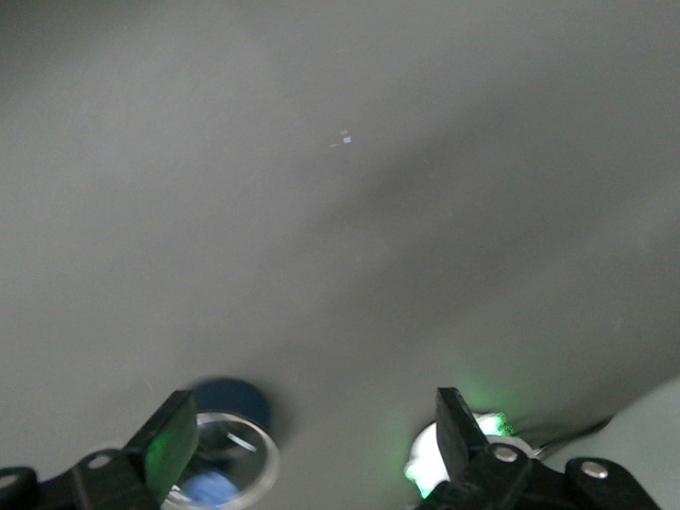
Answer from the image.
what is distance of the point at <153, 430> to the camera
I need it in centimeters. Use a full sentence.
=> Relative to the camera, the point at <153, 430> sits at a depth of 12.2 cm.
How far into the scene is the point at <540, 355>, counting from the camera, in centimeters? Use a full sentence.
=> In this image, the depth of the point at <540, 355> is roughly 71.6 cm.
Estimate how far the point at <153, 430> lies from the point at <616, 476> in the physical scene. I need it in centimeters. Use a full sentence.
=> The distance of the point at <616, 476> from the point at <153, 430> is about 12.3 cm.
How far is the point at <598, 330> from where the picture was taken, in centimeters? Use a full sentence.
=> The point at <598, 330> lies at roughly 72.1 cm from the camera.
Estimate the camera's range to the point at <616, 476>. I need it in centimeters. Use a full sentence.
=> Looking through the camera, the point at <616, 476> is about 9.3 cm away.
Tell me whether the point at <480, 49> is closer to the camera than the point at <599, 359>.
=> Yes
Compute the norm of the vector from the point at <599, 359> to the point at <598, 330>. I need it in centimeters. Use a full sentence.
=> The segment joining the point at <599, 359> and the point at <598, 330> has a length of 6.5 cm.
